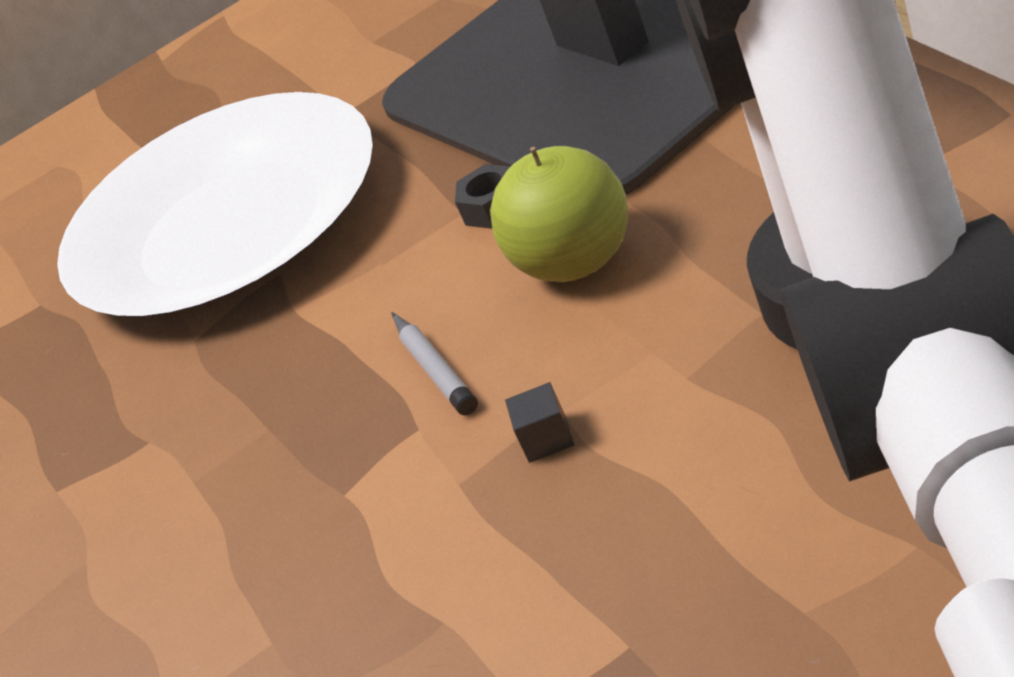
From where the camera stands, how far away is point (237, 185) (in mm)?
1026

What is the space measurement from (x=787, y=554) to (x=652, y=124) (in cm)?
30.9

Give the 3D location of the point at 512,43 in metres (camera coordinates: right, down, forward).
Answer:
(0.004, -0.177, 1.027)

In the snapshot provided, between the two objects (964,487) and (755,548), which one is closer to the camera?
(964,487)

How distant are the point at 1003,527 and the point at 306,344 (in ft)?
1.570

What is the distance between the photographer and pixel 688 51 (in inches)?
37.65

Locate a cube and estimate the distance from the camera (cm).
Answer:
(539,422), 75.8 cm

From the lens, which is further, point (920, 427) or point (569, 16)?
point (569, 16)

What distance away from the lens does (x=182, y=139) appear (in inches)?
41.59

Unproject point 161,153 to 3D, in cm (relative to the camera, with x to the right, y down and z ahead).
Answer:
(-21.3, -11.4, 105.3)

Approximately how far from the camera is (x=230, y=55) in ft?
3.815

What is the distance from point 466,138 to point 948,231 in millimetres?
452

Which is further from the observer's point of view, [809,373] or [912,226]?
[809,373]

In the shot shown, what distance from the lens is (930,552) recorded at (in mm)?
660

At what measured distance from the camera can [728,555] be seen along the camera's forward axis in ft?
2.273

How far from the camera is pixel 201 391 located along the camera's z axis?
89.5cm

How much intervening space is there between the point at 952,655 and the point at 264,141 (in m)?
0.681

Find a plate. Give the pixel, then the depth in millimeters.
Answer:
[215,204], 1020 millimeters

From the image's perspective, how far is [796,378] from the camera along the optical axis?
2.472ft
